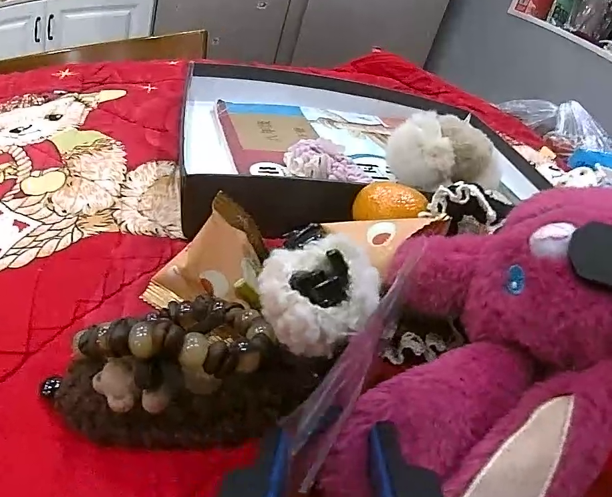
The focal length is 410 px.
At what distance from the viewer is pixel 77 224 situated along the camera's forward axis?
0.671 ft

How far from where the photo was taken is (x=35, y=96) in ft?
1.10

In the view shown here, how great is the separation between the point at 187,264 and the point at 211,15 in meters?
1.18

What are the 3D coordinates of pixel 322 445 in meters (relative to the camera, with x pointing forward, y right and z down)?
(0.108, 0.004, 0.056)

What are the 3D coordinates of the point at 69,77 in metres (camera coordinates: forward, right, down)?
(0.382, -0.264, -0.206)

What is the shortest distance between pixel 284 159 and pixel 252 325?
0.512ft

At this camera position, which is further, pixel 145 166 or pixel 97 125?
pixel 97 125

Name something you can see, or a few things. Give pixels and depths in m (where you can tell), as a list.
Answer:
- mandarin (389, 202): 0.195 m
- white knitted scrunchie (321, 296)
- bead bracelet (179, 343)
- black box (234, 194)
- magenta plush bear (540, 314): 0.111 m
- clear plastic bag (340, 376)

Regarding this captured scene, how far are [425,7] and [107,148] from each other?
1.28 meters

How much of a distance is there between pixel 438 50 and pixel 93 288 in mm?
1473

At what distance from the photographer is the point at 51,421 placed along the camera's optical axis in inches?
4.73

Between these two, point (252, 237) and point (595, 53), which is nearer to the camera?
point (252, 237)

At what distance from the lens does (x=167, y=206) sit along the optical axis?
23.1cm

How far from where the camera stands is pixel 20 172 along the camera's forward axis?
0.23m

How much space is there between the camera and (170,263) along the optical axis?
178 millimetres

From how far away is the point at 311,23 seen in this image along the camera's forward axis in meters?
1.16

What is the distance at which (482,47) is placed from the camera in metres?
1.12

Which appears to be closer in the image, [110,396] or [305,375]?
[110,396]
